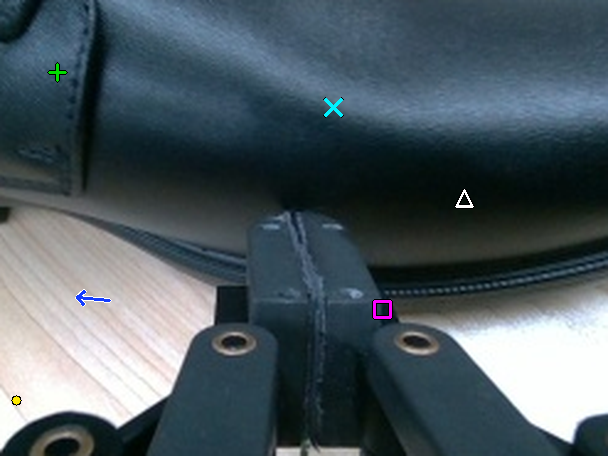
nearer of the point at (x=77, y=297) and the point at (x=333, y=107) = point at (x=333, y=107)
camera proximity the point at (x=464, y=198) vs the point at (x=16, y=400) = point at (x=464, y=198)
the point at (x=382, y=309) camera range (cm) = 8.4
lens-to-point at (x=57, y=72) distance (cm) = 9.5
